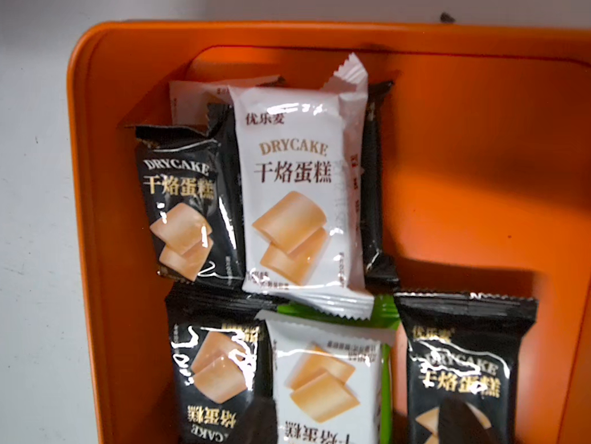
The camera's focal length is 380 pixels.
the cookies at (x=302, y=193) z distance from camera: 6 inches
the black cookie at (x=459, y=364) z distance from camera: 6 inches
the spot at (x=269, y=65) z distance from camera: 7 inches
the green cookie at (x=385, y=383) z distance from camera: 6 inches
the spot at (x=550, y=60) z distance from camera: 5 inches
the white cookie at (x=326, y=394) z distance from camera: 6 inches
